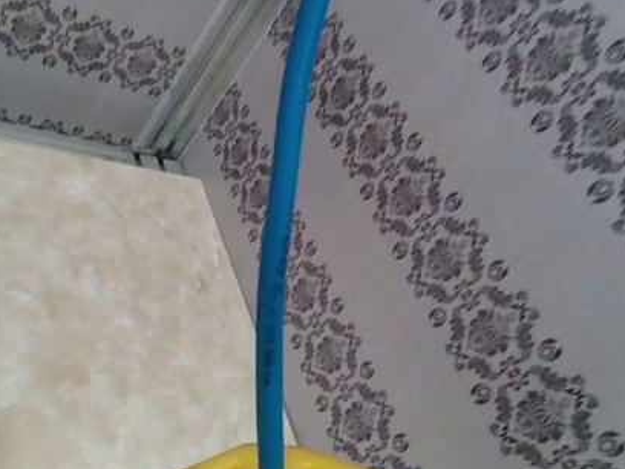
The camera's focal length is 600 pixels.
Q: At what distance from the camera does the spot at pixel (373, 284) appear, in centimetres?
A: Approx. 47.9 centimetres.
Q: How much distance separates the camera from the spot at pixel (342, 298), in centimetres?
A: Approx. 50.0 centimetres.
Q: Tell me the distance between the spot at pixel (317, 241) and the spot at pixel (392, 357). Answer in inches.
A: Approx. 4.9 inches.
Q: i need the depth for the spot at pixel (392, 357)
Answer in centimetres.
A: Approx. 45.8 centimetres.
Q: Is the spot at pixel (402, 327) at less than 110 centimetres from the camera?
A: Yes.
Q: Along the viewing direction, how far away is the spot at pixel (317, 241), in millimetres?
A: Approx. 528 millimetres.
